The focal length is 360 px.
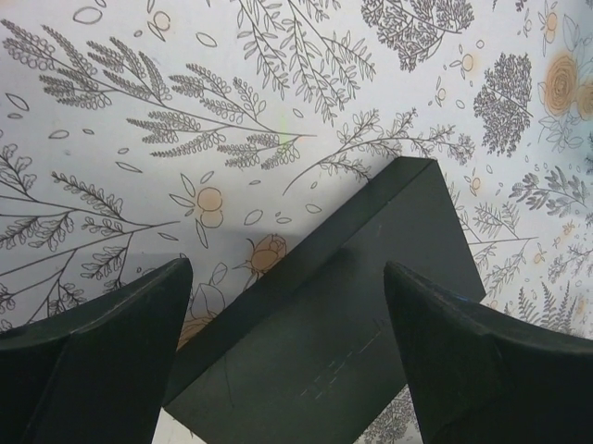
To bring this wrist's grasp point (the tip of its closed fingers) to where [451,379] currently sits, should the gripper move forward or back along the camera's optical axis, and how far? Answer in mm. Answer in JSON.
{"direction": "back", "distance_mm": 61}

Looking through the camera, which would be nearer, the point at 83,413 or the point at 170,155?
the point at 83,413

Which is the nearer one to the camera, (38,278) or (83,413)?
(83,413)

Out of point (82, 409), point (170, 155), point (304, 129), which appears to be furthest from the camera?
point (304, 129)

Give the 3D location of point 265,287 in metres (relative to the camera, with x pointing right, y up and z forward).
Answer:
(-0.011, -0.027, 0.161)

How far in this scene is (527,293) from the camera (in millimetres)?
286

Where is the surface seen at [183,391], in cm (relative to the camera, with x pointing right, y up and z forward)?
(-4.0, -6.3, 13.6)

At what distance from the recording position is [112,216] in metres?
0.14

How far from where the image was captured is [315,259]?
15.7cm

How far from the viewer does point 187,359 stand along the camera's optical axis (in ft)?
0.49

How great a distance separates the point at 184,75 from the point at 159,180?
41 millimetres

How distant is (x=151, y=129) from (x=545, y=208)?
0.28 metres

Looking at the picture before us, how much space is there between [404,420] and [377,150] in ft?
0.61

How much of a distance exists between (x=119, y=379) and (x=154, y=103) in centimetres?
9.4

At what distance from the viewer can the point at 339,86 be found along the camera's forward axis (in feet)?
0.55

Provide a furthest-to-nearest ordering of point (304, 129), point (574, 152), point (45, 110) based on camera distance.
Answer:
point (574, 152) > point (304, 129) > point (45, 110)

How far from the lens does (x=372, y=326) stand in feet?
0.57

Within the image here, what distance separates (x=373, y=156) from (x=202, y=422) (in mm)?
143

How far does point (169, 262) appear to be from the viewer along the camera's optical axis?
0.14 m

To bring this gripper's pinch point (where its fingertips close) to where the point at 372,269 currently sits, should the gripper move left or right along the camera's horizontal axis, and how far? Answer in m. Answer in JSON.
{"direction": "right", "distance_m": 0.039}

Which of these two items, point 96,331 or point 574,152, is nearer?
point 96,331

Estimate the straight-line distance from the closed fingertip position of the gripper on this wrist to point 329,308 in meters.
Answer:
0.03

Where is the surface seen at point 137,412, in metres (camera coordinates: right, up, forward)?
(-0.043, -0.052, 0.101)

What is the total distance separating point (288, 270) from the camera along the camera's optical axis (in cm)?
16.1

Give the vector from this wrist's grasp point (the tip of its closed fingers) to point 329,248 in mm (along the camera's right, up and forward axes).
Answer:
(19, 8, 9)

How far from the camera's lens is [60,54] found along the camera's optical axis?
0.384ft
